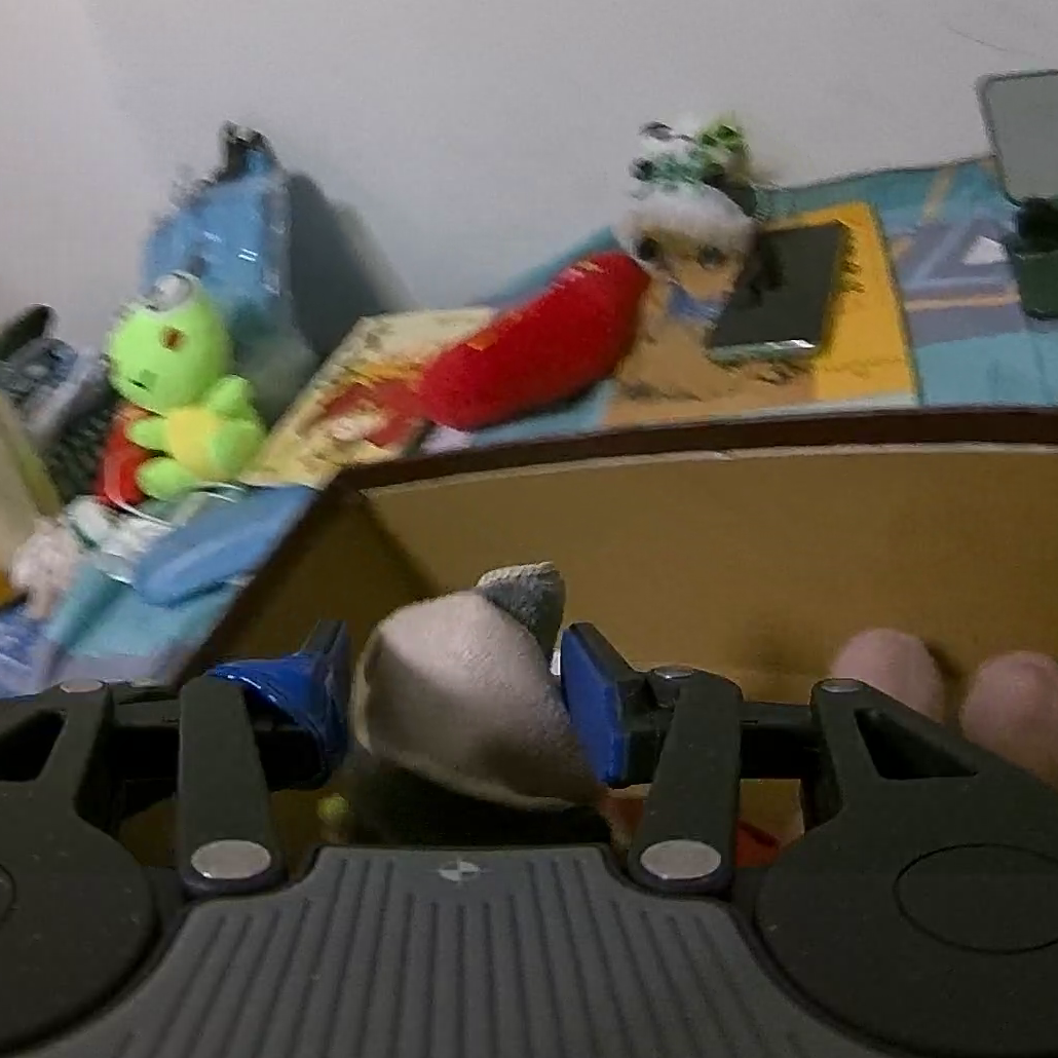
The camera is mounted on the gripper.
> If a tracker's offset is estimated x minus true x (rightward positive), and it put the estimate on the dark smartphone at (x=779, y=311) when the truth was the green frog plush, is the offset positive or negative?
positive
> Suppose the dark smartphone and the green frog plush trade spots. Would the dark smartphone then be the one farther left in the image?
yes
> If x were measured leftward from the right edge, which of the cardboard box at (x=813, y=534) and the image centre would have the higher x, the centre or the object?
the centre
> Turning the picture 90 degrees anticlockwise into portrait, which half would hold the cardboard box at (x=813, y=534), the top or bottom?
top
